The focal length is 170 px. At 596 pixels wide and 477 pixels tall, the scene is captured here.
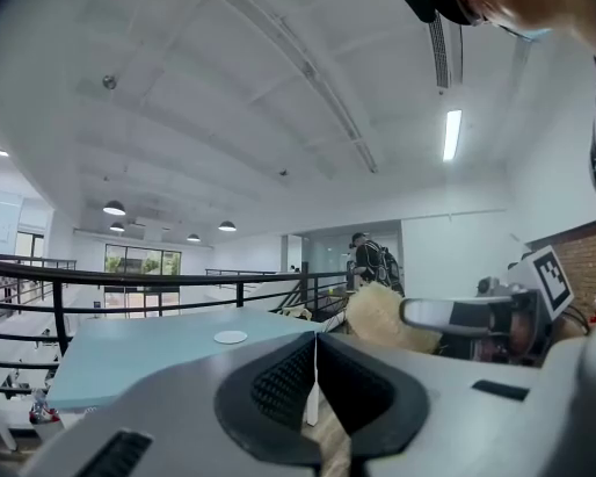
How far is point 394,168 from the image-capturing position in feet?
12.106

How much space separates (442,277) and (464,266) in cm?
52.9

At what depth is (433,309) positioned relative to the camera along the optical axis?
0.115 m

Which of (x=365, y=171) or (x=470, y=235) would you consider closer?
(x=470, y=235)

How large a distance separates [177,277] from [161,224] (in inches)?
241.63

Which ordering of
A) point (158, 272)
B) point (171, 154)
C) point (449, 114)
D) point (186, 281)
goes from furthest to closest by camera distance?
point (158, 272), point (171, 154), point (449, 114), point (186, 281)

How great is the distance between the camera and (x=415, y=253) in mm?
3312

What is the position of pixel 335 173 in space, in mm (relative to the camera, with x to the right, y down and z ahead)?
(1017, -1801, 4609)

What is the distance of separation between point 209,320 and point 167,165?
15.416 feet

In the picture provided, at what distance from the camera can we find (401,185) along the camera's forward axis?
3579 millimetres

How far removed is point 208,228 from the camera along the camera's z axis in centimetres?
711.7

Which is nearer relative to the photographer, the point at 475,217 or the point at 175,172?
the point at 475,217

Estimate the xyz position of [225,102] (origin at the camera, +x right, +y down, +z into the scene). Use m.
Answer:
(-1.243, -2.265, 2.446)

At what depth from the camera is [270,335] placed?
82.8cm

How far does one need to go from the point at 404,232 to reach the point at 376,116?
243.5 cm

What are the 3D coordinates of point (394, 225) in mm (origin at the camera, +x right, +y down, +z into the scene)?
(2446, -340, 4059)

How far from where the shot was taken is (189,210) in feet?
20.432

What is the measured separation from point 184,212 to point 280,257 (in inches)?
166.75

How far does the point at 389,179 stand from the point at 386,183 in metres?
0.130

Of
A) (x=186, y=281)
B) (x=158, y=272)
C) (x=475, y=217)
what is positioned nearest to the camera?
(x=186, y=281)

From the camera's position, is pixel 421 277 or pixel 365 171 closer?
pixel 421 277

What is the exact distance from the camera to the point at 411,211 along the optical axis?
3.421m

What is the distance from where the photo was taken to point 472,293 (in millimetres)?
2507
